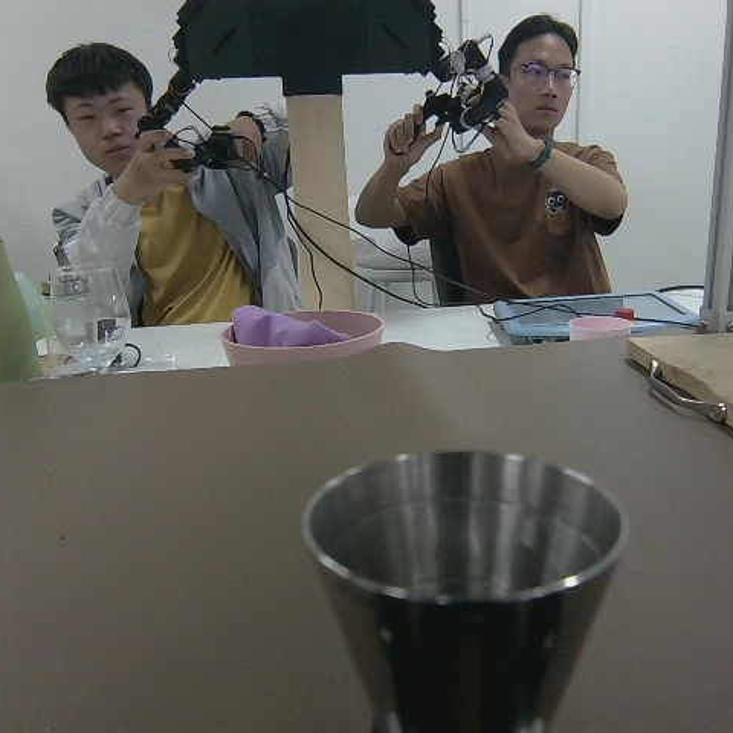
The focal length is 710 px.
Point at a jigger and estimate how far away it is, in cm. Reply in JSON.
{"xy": [464, 564], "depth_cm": 19.0}
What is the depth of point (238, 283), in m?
1.658
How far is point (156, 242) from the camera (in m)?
1.586
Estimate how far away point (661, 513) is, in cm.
38.1
